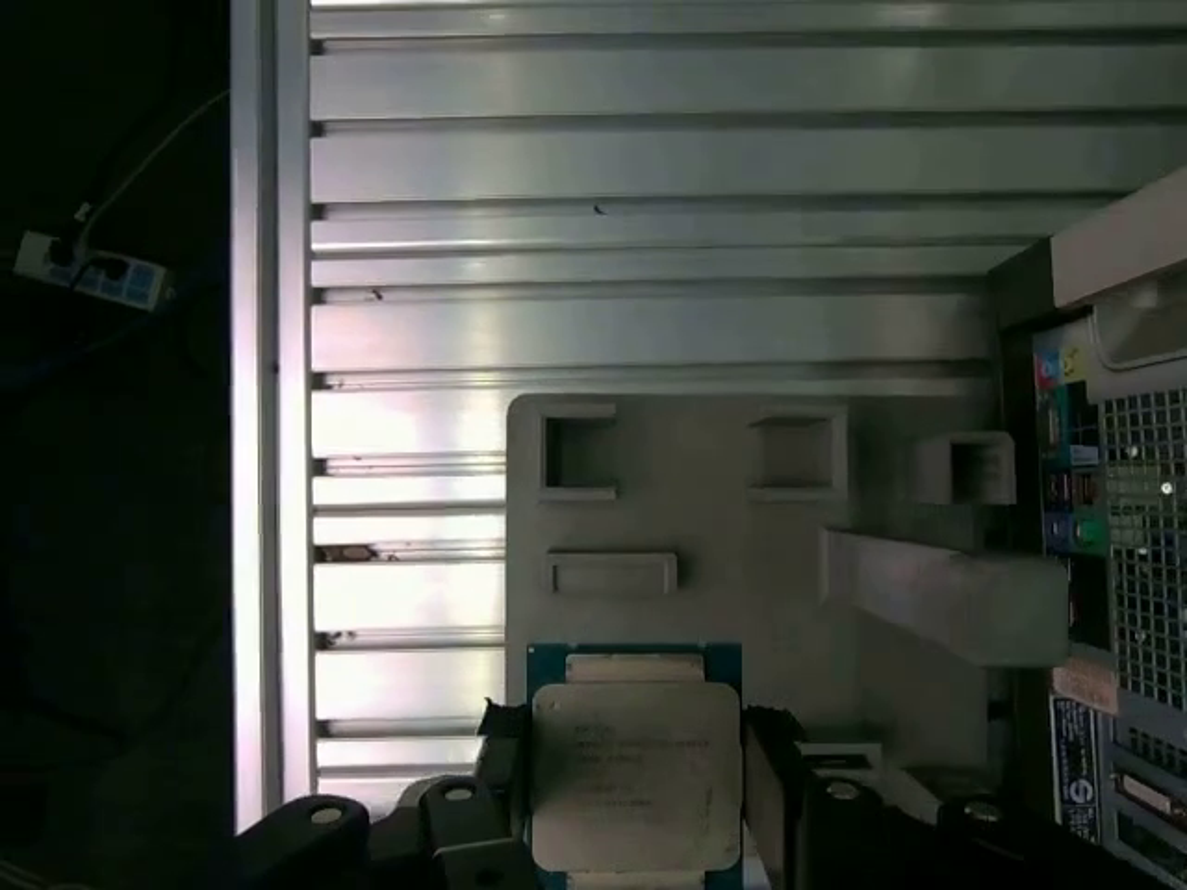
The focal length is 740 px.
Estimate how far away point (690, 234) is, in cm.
34.3
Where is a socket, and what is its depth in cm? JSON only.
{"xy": [141, 288], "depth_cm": 112.7}
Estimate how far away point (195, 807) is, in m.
1.123
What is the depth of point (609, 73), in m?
0.345
